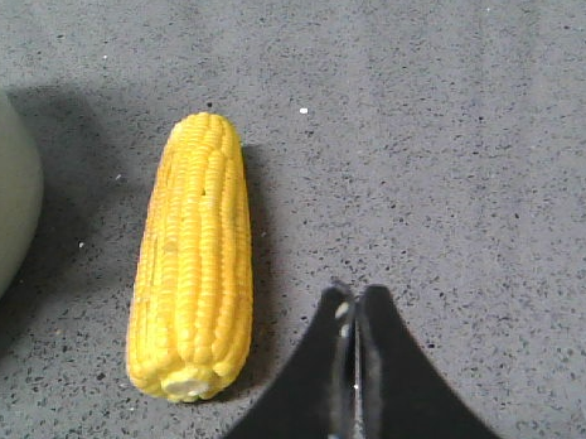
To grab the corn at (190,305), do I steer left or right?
left

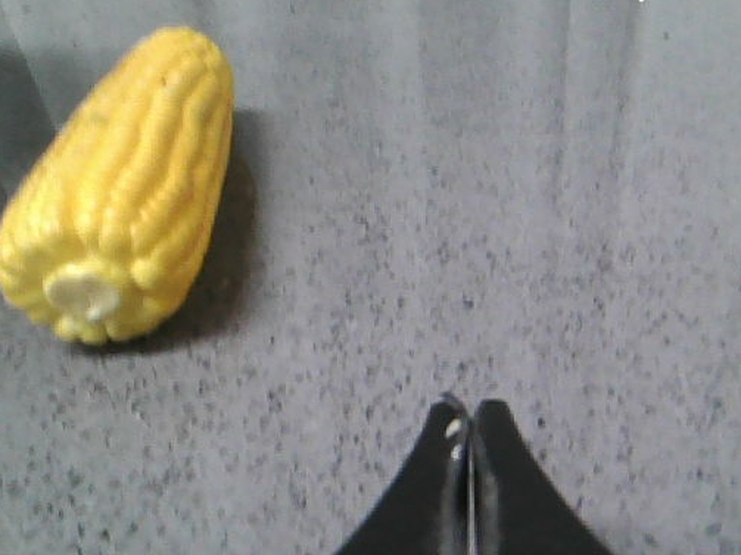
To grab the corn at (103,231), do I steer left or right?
left

